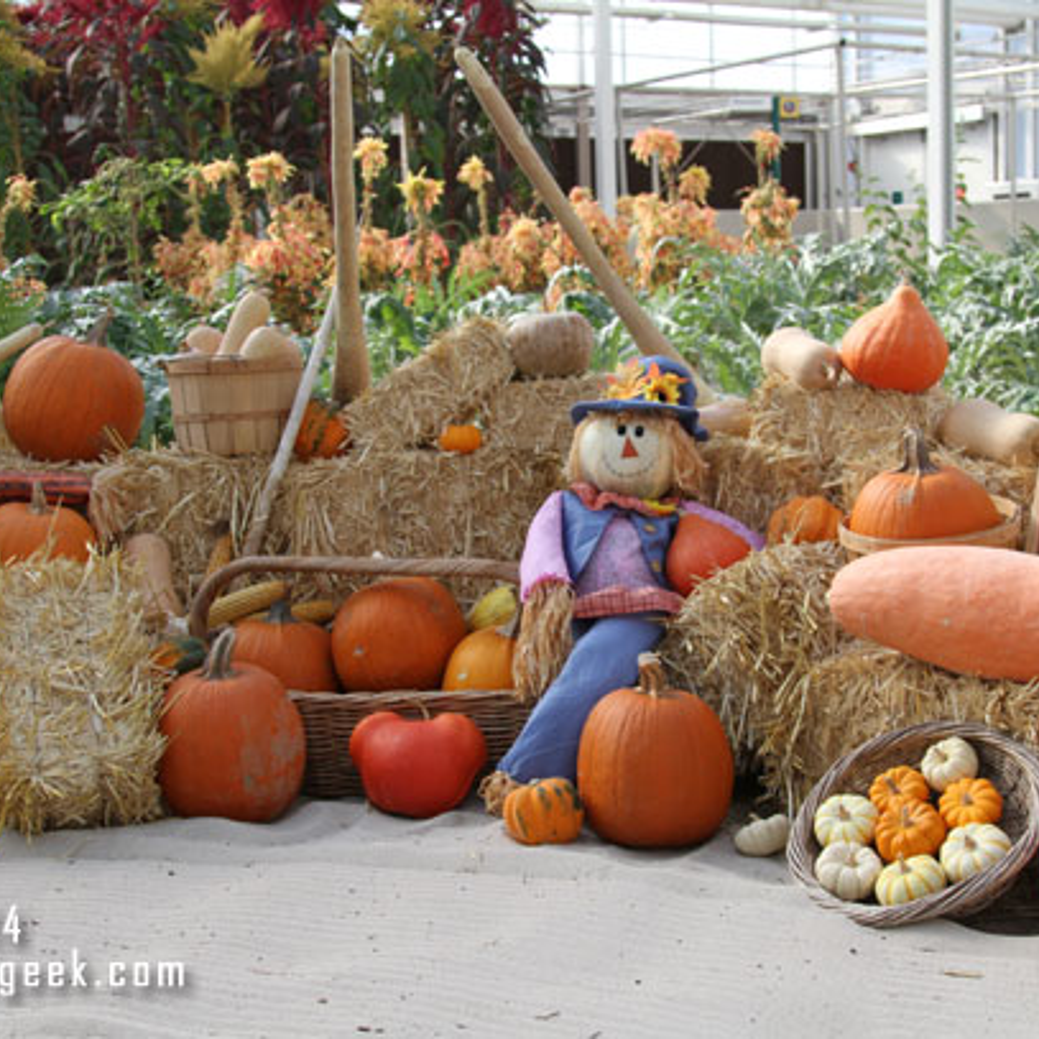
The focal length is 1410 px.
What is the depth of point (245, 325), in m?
4.799
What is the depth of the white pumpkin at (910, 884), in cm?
286.3
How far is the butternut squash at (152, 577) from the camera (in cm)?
439.1
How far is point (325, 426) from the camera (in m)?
4.703
